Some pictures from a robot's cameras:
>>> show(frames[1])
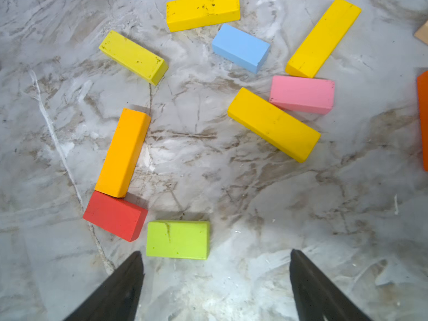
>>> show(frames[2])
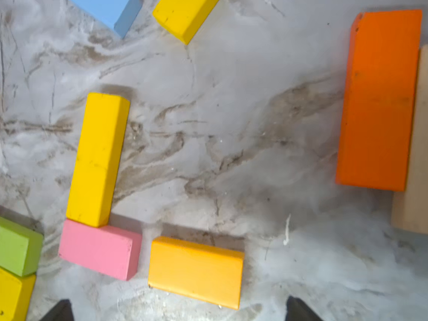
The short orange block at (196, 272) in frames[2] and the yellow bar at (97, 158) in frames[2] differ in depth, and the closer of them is the short orange block.
